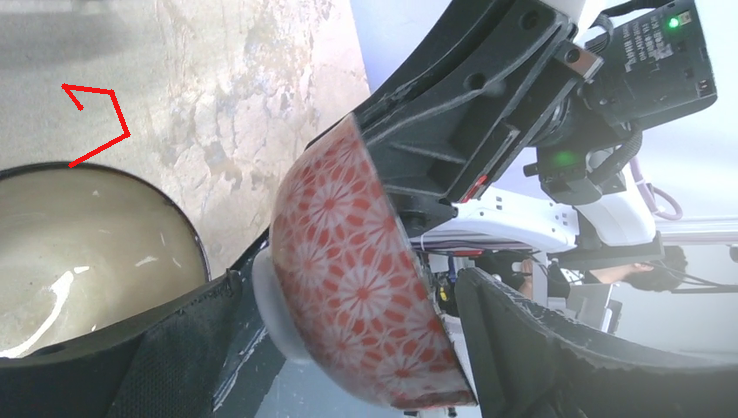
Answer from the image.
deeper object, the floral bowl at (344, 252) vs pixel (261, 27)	Pixel (261, 27)
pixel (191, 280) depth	207 millimetres
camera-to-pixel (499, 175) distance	209 millimetres
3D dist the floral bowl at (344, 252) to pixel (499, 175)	138 millimetres
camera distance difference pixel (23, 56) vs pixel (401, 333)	91 millimetres
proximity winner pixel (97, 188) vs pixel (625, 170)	Pixel (97, 188)
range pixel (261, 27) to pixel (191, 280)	280 millimetres
